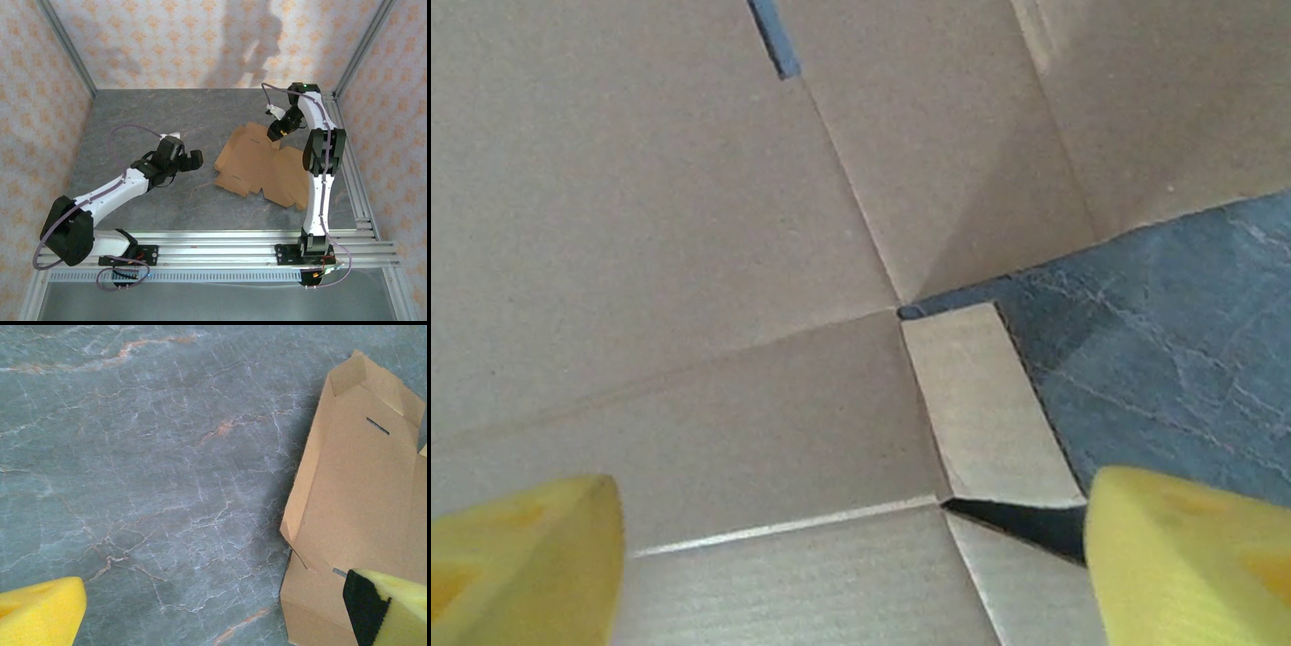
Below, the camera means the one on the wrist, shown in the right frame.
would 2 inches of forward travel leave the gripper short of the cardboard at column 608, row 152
Yes
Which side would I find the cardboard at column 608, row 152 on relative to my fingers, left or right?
Left.
